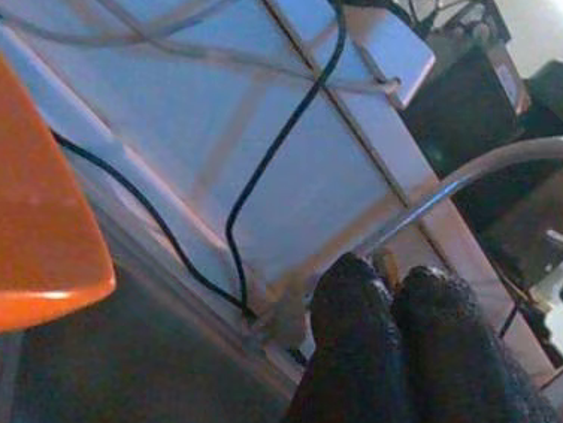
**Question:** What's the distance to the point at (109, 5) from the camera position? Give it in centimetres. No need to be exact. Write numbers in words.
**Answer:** Forty-four centimetres

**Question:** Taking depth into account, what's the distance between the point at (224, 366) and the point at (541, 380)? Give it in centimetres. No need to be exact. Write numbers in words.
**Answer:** Forty-five centimetres

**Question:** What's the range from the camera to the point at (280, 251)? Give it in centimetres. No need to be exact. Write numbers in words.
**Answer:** Fifty-seven centimetres

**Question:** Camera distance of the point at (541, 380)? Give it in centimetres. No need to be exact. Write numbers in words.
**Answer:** Seventy-three centimetres

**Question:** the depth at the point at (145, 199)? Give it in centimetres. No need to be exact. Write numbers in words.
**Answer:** Fifty-one centimetres

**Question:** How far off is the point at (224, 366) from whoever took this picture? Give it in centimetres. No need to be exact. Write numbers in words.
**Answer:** Fifty centimetres

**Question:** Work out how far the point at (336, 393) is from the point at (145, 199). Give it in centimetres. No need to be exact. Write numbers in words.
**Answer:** Forty-six centimetres

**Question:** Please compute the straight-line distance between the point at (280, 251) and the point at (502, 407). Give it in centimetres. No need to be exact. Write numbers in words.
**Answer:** Fifty-one centimetres

